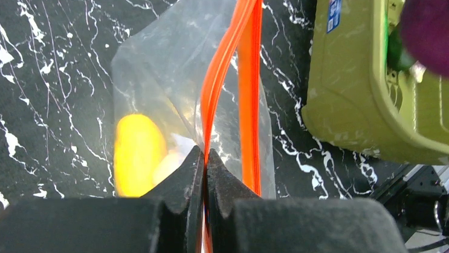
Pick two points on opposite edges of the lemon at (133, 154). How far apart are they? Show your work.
Physical span: about 6.0 cm
Edges: (114, 154), (164, 156)
Apparent span = sqrt((164 - 114)^2 + (156 - 154)^2) = 50 px
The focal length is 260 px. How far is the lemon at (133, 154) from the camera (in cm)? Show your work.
Depth = focal length * physical span / apparent span = 260 * 6.0 / 50 = 31.2 cm
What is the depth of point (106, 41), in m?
0.36
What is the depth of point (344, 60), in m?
0.34
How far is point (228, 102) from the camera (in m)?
0.40
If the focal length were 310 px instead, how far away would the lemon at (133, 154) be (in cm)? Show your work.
Depth = focal length * physical span / apparent span = 310 * 6.0 / 50 = 37.2 cm
